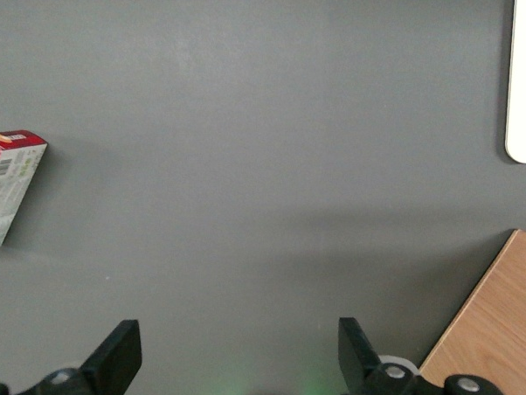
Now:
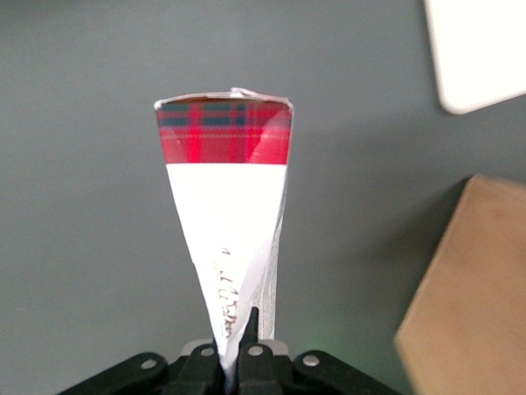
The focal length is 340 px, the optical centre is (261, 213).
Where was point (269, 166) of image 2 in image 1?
out of view
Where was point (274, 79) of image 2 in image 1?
[348, 88]
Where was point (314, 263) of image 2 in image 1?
[339, 287]
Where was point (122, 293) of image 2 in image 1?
[121, 280]
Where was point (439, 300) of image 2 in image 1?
[468, 348]
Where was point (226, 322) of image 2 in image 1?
moved
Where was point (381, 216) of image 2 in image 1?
[418, 250]
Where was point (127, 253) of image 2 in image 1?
[140, 237]
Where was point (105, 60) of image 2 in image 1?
[182, 28]
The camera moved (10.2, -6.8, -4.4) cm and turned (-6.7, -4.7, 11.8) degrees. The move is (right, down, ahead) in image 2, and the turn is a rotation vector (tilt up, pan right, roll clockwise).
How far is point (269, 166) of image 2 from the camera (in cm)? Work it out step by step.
In image 1: out of view, so can't triangulate
Depth ≈ 12.2 cm
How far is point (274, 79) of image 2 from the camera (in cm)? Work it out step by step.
In image 1: (348, 88)
Lens distortion: small
With the camera's turn undone = (348, 88) rotated by (6.7, 4.7, -11.8) degrees = (350, 18)
Disparity in x = 350 - 274 = 76 px
Pixels from centre = 350 - 261 = 89 px
Depth = (focal length · move right - pixels from centre · move ahead) / disparity = (340 · 10.2 - 89 · (-4.4)) / 76 = (3468 - (-391.6)) / 76 = 3859.6 / 76 = 50.8 cm
